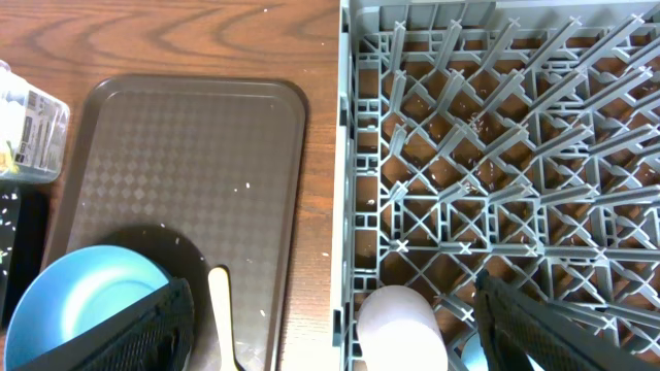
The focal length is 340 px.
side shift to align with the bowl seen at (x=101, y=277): left: 26.7 centimetres
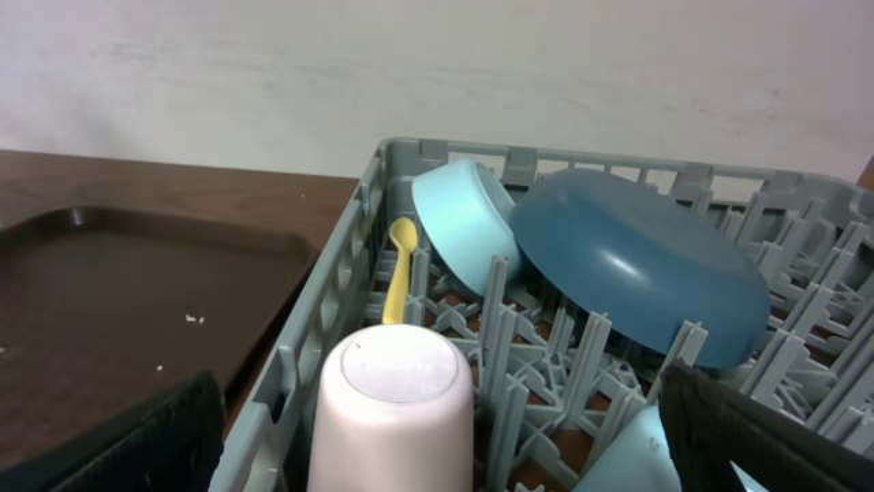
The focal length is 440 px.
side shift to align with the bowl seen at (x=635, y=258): right: 12.5 centimetres
